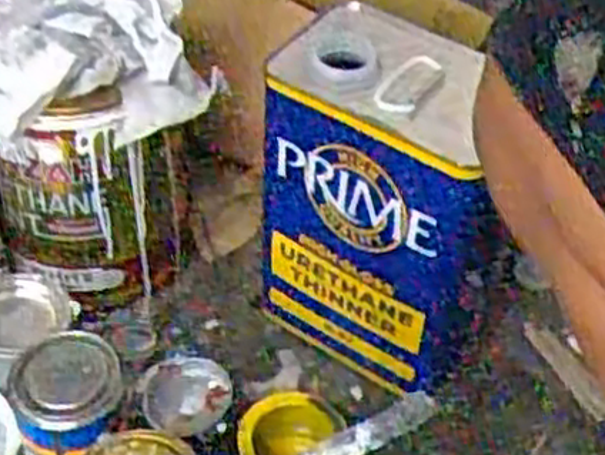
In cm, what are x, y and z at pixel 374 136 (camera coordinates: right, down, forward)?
(4.4, -5.6, 64.1)

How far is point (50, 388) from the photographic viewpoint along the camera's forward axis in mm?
625

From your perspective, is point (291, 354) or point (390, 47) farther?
point (291, 354)

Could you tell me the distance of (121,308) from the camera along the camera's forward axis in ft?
2.654

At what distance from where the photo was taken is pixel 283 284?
0.802 meters

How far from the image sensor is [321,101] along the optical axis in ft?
2.164

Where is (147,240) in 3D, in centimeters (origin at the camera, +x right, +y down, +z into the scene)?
(-11.7, 1.0, 78.1)

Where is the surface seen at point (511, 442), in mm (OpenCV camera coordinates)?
(148, 153, 742)

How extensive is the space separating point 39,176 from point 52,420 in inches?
7.27

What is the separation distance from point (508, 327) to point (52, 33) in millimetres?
370

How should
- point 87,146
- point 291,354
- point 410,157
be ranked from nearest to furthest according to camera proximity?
point 410,157 → point 87,146 → point 291,354

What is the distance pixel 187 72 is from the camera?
71.6 cm

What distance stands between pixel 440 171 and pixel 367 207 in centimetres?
6.7

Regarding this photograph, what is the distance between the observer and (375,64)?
66.9 centimetres

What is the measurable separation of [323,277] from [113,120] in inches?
7.53

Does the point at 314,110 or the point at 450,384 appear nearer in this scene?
the point at 314,110

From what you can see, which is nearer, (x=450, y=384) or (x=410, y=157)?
(x=410, y=157)

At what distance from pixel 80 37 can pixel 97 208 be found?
0.127 m

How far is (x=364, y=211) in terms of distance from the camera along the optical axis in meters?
0.684

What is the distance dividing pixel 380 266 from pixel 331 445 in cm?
20.2

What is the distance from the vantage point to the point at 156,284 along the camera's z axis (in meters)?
0.813

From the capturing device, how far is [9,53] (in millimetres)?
689

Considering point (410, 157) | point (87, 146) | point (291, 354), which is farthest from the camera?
point (291, 354)
